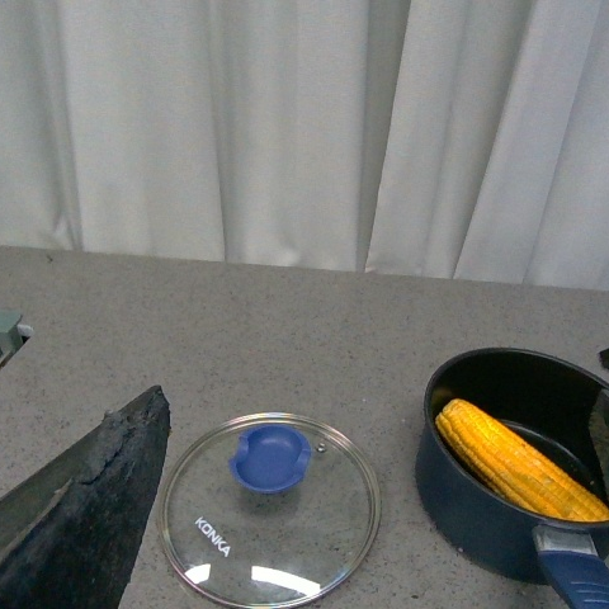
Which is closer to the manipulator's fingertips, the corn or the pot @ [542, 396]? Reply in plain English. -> Go with the corn.
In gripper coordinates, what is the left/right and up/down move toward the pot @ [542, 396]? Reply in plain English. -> The gripper should go 17.9 cm right and 22.0 cm down.
